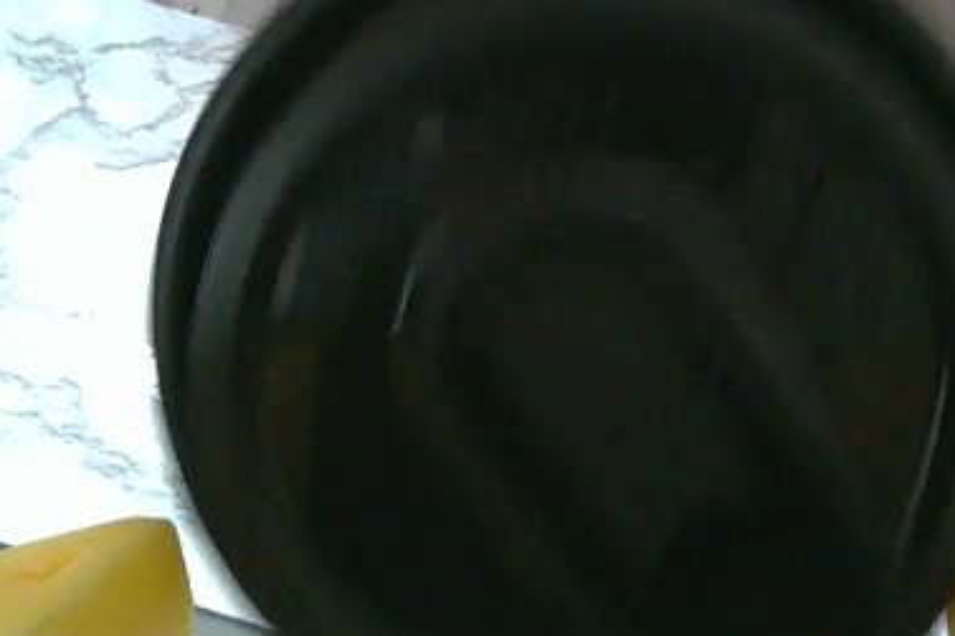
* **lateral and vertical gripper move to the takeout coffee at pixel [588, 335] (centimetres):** 0.2 to the right, then 2.6 up
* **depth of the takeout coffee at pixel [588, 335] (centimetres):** 8.1
